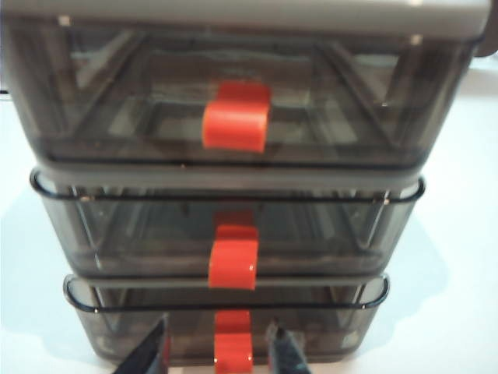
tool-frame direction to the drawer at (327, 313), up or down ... Down.
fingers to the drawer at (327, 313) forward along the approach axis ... 43 mm.
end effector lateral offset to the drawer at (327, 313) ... Right: 40 mm.
